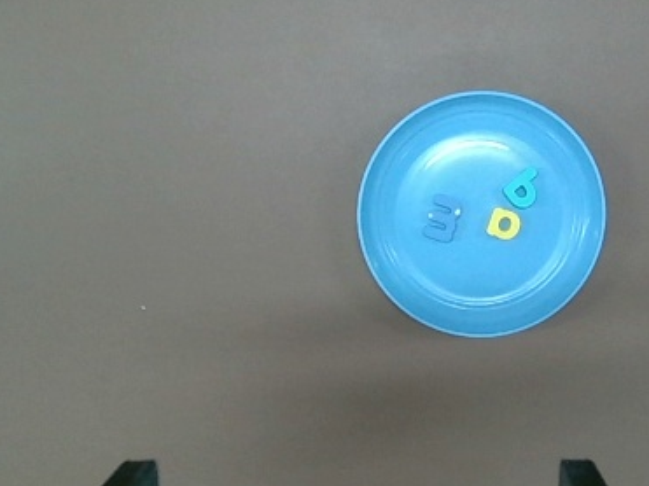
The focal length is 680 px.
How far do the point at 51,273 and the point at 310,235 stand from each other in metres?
0.227

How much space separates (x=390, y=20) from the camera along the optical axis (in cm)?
54.3

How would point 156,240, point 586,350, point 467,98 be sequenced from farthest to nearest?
1. point 156,240
2. point 586,350
3. point 467,98

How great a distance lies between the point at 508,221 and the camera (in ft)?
1.778

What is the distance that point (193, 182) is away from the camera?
584mm

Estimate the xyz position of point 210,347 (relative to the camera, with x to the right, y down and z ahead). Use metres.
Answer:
(-0.096, 0.089, 0.601)

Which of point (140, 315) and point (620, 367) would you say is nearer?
point (620, 367)

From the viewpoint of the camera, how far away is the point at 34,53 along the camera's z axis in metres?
0.590

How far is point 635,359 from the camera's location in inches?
21.57

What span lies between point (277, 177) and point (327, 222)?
0.057m

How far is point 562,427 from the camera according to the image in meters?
0.564

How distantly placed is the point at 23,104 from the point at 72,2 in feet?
0.311

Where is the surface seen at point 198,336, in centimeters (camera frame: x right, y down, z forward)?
(-10.6, 8.0, 60.1)

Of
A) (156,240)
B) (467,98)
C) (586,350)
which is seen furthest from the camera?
(156,240)

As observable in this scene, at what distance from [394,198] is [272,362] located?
17.7cm

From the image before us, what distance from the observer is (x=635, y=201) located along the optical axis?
0.532 m

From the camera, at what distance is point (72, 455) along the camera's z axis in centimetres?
63.3

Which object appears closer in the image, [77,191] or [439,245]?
[439,245]

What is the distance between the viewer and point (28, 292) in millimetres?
619

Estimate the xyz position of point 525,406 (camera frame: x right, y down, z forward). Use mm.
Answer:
(172, 140, 567)

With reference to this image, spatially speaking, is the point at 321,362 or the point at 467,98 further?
the point at 321,362

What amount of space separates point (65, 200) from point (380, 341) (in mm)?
294

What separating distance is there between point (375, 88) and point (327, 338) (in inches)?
8.42
